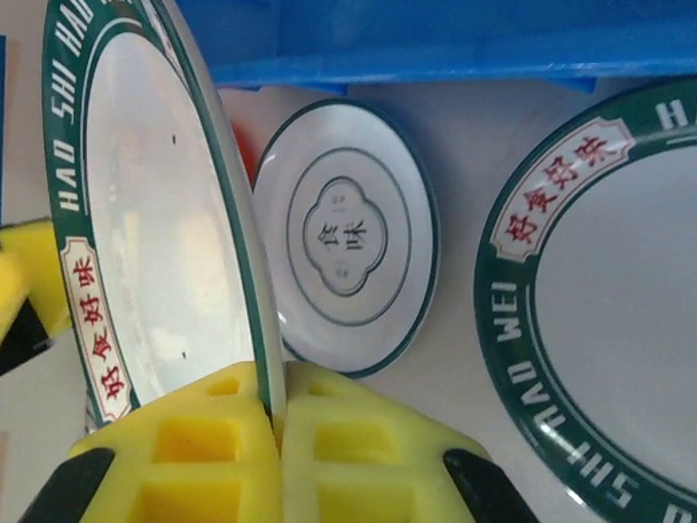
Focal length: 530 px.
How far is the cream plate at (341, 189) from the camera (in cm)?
33.2
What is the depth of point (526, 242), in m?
0.243
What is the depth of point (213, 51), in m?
0.375
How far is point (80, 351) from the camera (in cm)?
21.3
